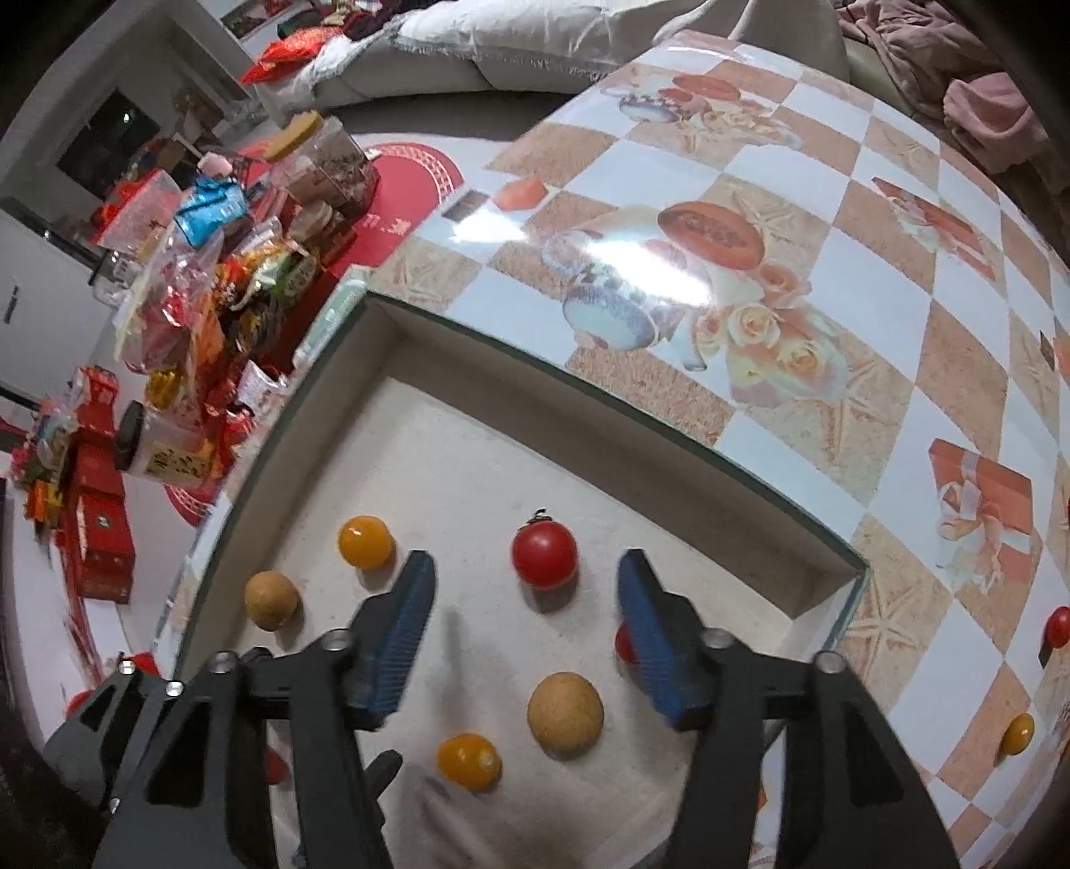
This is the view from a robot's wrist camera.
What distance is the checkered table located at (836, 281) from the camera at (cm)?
It's about 13.4 centimeters away.
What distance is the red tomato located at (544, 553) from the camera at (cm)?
It's about 12.1 centimeters away.
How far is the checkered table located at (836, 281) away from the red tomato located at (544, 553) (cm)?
It comes to 17.4 centimeters.
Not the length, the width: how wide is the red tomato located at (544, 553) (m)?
My estimate is 0.022 meters.
